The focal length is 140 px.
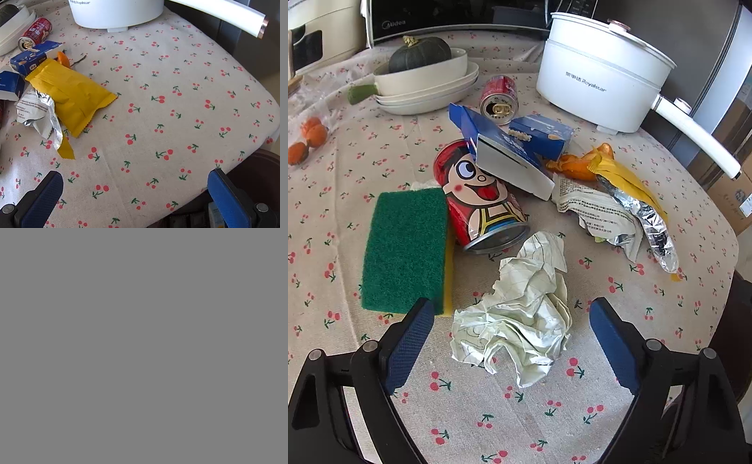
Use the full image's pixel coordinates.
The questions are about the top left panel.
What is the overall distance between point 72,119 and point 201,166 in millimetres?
154

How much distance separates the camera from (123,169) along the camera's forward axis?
16.8 centimetres

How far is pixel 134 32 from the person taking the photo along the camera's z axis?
0.315 meters

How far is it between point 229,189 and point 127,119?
14.4 centimetres

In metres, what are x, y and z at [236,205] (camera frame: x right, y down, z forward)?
(0.050, 0.046, 0.068)

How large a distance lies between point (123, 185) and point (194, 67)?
7.83 inches

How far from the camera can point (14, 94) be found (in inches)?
8.41

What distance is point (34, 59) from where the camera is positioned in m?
0.231

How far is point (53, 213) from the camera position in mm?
139

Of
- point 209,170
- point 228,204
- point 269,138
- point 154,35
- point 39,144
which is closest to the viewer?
point 228,204

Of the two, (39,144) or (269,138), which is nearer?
(39,144)

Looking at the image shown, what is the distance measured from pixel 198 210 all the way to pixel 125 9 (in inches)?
19.50

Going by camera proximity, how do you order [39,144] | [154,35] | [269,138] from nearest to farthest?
[39,144] → [269,138] → [154,35]

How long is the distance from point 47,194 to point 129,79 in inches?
7.52

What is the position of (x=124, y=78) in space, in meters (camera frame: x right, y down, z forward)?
(-0.022, -0.052, 0.242)

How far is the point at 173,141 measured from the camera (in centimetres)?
18.4

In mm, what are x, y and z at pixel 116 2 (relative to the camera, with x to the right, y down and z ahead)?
(-41, -203, 262)

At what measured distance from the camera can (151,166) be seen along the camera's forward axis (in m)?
0.169

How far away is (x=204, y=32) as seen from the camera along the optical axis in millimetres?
447

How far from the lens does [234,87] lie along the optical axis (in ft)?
0.739

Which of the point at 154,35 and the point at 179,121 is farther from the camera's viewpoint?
the point at 154,35

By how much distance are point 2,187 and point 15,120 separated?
10.2 centimetres
